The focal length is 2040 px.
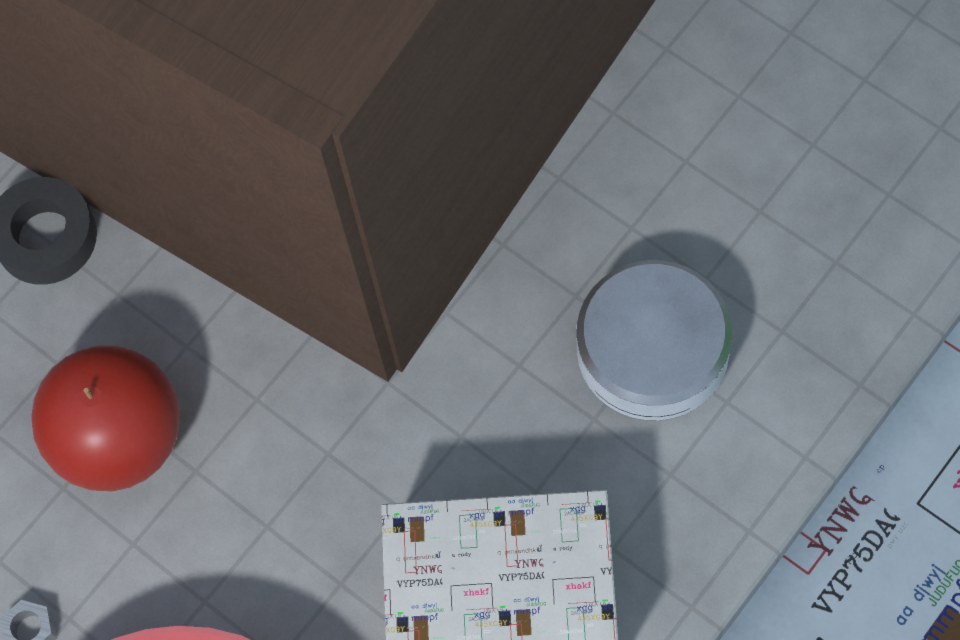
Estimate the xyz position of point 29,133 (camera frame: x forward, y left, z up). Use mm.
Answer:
(1136, 250, 104)

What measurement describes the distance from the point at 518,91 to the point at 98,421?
281 millimetres

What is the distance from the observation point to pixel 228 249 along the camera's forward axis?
110.2 cm

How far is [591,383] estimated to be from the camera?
112.5cm

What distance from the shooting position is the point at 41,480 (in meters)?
1.14

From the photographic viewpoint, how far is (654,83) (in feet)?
3.96

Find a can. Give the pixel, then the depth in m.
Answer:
(653,340), 1.113 m

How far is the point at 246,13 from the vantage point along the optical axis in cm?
89.4

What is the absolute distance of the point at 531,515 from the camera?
105.4cm

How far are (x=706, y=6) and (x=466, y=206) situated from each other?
23.1 cm

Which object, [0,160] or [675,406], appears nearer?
[675,406]

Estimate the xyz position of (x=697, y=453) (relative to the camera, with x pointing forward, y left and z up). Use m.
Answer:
(1.125, -0.120, -0.073)

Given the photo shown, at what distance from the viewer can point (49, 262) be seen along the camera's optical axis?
116.6 cm

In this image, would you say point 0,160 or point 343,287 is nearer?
point 343,287

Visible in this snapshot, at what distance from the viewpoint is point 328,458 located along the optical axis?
1.14 meters

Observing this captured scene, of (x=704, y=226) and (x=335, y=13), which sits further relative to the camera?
(x=704, y=226)

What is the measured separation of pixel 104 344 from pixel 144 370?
81 mm

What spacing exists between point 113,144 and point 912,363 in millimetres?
452
